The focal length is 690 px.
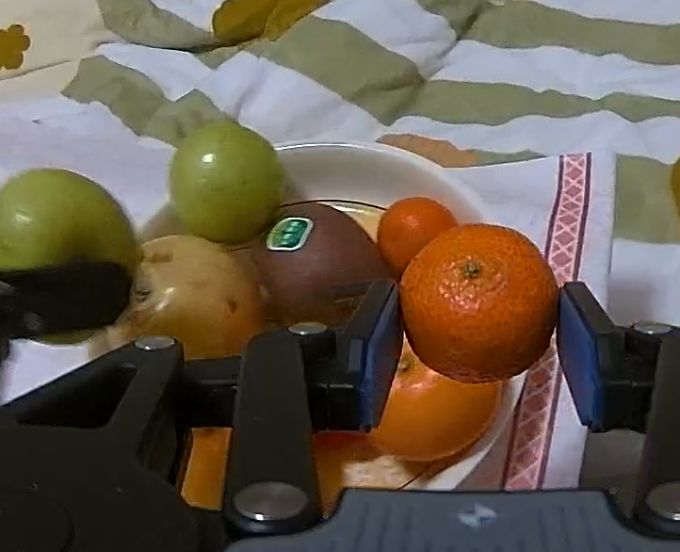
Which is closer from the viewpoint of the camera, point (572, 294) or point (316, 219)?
point (572, 294)

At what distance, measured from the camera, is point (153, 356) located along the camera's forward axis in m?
0.100

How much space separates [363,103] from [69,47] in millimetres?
418

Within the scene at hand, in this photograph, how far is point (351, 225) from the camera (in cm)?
30.6

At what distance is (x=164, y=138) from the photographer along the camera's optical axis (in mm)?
642

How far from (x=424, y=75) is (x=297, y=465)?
2.140 feet

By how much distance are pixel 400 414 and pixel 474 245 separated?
0.115m

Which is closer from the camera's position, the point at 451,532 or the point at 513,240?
the point at 451,532

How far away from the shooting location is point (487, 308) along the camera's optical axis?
0.424ft

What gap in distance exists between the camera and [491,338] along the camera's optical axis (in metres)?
0.129

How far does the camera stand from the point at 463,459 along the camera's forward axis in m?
0.250

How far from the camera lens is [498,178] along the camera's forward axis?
1.220 feet

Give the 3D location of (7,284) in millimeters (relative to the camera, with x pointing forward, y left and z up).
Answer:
(160, 82, -6)

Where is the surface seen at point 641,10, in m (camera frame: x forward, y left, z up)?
(0.667, -0.323, 0.281)

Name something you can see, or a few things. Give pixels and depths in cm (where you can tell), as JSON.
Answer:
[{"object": "green sticker", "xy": [290, 234], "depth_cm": 30.2}, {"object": "small mandarin", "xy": [415, 229]}, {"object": "green-striped floral duvet", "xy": [464, 4], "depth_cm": 70.6}, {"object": "yellowish apple", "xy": [196, 295], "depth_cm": 27.6}]

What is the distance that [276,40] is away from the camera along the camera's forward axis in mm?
696

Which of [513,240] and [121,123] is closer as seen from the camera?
[513,240]

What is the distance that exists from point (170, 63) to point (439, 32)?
30.9 cm
